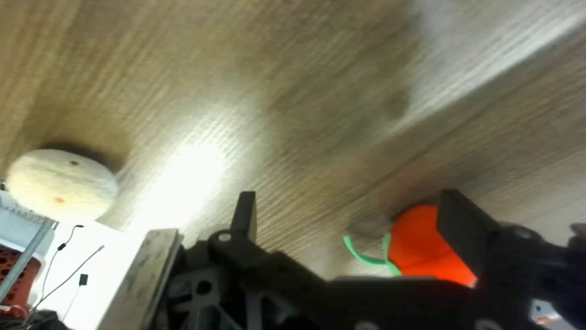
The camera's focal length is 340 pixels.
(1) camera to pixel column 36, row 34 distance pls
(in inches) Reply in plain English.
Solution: It's 5.9 inches away.
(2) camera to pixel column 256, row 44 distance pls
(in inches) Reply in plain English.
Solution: It's 5.8 inches away.
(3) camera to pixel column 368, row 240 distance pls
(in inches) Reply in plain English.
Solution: It's 9.5 inches away.
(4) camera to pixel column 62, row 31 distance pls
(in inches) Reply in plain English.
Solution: It's 5.8 inches away.
